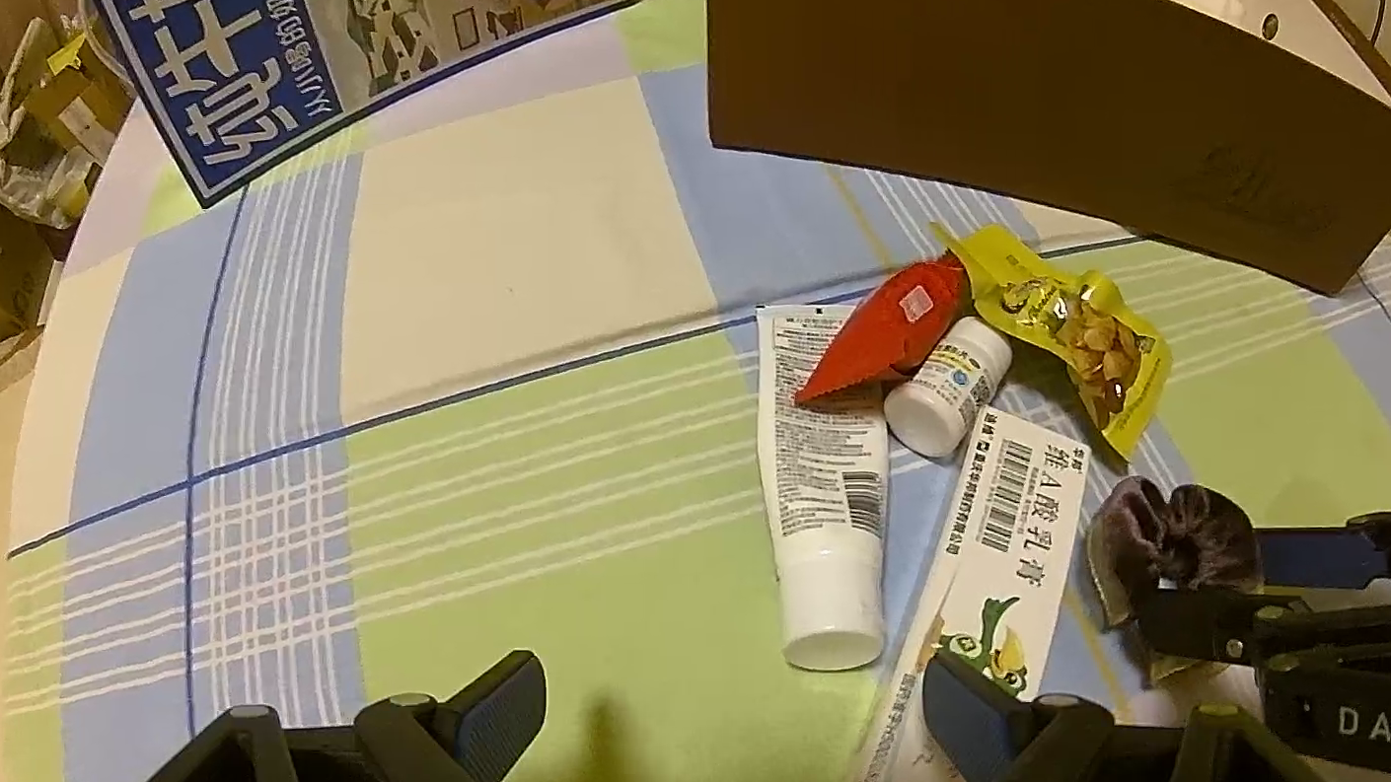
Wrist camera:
**If a person has spotted the scrunchie, is looking leftward in the picture the right advice for finding the red sachet at <893, 323>?
Options: no | yes**
yes

**In a mirror-image copy of this photo, is the white tube to the right or left of the scrunchie?
Options: left | right**
right

**If you faced the camera, which of your ears, left or right, would be nearer to the small white bottle at <952, 388>?
Options: left | right**
left

**The blue milk carton case at <340, 8> gets reached by a sideways scan starting at the image centre if the scan goes which way, right or left?
Options: left | right**
left

